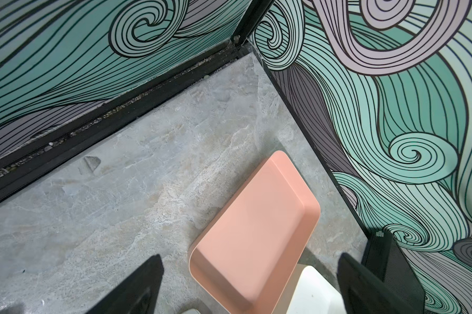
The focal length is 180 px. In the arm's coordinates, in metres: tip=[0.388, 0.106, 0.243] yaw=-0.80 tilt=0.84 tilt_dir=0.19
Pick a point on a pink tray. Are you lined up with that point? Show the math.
Pink tray: pixel (311, 217)
Spot straight below the gripper: (174, 218)
Offset right in the picture ~ 0.301 m
Offset up in the picture ~ -0.009 m
Picture right, in the arm's axes = (cos(yaw), sin(yaw)) = (cos(-0.80), sin(-0.80)) = (0.697, -0.717)
Picture up, in the arm's axes = (-sin(yaw), cos(yaw)) = (0.717, 0.697)
Move = offset right * picture right + offset up * picture up = 0.301 * (0.697, -0.717) + (-0.009) * (0.717, 0.697) = (0.203, -0.222) m
Target = tip + move = (0.388, 0.106) + (0.203, -0.222) = (0.591, -0.116) m
Distance to move = sqrt(0.203**2 + (-0.222)**2) = 0.301 m
Lined up (within 0.02 m)? 0.301 >= 0.02, so no
